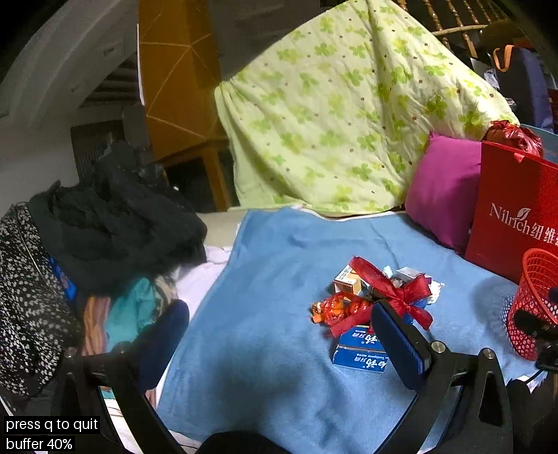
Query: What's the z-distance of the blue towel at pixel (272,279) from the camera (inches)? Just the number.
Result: 23.6
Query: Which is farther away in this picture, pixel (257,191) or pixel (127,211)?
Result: pixel (257,191)
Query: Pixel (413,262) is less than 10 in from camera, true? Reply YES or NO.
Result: NO
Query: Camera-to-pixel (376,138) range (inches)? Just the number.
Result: 37.0
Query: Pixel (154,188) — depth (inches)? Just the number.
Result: 34.8
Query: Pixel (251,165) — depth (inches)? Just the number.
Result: 44.7
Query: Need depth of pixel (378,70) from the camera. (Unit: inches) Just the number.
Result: 30.4
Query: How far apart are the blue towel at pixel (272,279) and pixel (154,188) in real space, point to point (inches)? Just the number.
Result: 29.1
